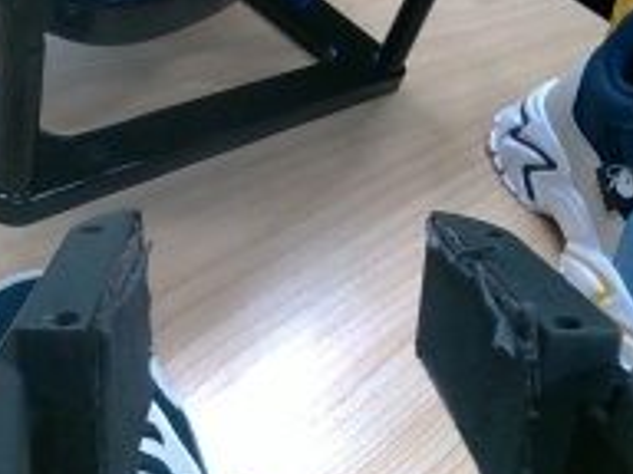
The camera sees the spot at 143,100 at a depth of 0.356 m.
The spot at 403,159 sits 0.398 m from the camera.
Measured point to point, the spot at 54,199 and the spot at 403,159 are 0.195 m apart.
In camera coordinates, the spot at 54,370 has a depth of 0.073 m.
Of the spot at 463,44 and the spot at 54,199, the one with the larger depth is the spot at 463,44.
